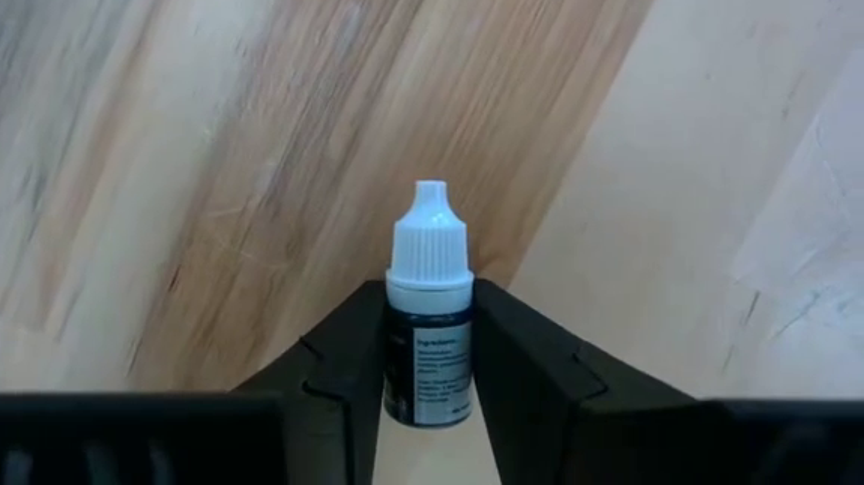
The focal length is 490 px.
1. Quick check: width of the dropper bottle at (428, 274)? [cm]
1.6
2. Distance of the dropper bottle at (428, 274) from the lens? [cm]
9.0
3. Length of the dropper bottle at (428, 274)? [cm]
4.7
